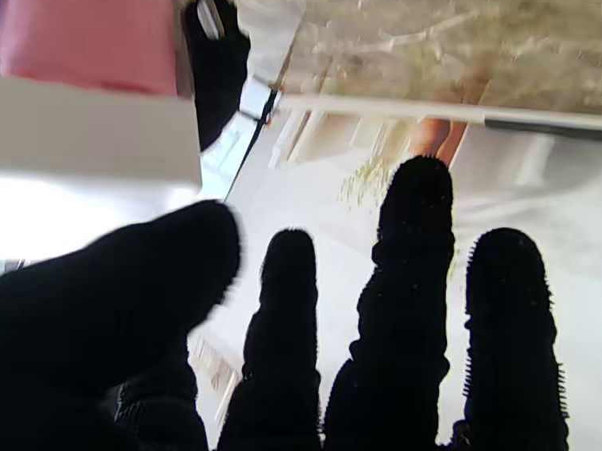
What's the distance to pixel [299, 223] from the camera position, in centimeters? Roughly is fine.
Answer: Estimated at 100 centimeters.
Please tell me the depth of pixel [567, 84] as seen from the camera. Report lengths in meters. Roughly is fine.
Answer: The camera is 0.48 meters from pixel [567, 84].
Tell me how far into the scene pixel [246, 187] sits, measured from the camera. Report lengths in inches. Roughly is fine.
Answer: Its depth is about 47 inches.
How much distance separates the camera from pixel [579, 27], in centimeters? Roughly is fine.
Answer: Depth: 37 centimeters.
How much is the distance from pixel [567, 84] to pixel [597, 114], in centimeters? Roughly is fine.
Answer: That's roughly 7 centimeters.
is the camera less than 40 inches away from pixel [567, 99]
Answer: Yes.
